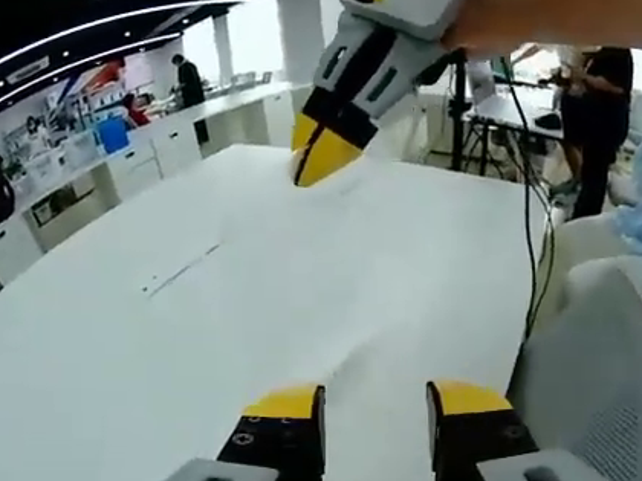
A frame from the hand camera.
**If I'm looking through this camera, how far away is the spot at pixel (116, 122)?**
~200.6 cm.

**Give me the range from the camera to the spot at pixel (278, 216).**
~71.5 cm.

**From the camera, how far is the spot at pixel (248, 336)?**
~43.3 cm.

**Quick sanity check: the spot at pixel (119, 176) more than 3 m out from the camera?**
Nope.

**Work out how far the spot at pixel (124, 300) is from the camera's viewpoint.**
~53.7 cm.

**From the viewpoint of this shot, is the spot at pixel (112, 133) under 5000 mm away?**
Yep.

